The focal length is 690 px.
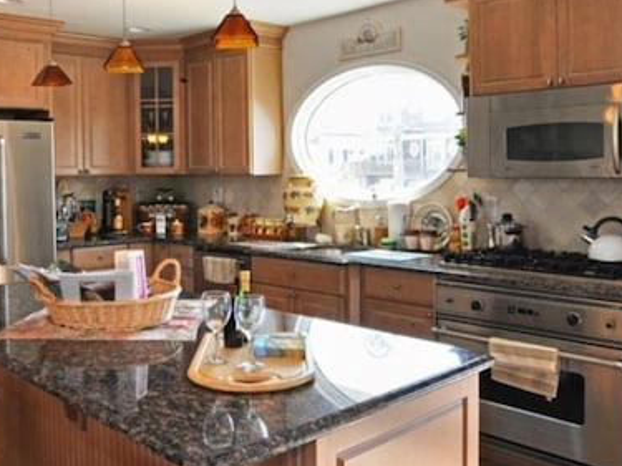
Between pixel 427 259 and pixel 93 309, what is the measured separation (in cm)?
219

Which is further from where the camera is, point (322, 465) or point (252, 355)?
point (252, 355)

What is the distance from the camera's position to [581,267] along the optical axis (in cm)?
323

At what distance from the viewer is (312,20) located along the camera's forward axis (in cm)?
478

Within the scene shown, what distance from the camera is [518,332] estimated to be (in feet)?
10.6

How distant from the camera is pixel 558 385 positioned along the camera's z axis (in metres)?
3.14

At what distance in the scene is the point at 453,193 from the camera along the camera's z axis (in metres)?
4.19

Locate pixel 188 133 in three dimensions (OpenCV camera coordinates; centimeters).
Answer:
(-97, -79, 535)

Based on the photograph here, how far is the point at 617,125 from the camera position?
3177mm

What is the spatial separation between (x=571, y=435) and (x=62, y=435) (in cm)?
212

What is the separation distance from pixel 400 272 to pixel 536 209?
83 centimetres

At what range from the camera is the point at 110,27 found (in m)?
4.72

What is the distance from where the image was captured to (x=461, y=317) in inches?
135

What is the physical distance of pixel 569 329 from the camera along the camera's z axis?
308 centimetres

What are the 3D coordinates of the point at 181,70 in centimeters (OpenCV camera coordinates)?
(-102, -128, 531)

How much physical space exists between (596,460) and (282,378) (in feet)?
6.64

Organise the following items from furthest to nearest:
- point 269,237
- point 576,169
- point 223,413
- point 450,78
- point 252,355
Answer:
point 269,237 > point 450,78 > point 576,169 > point 252,355 > point 223,413

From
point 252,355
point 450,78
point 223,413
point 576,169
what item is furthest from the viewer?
point 450,78

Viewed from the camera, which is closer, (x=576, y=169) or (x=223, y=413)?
(x=223, y=413)

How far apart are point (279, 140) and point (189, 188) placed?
1154 mm

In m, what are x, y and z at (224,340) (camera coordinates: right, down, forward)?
(-0.24, 0.30, 1.91)

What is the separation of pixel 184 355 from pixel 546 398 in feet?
6.31

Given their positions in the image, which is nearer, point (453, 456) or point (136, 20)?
point (453, 456)
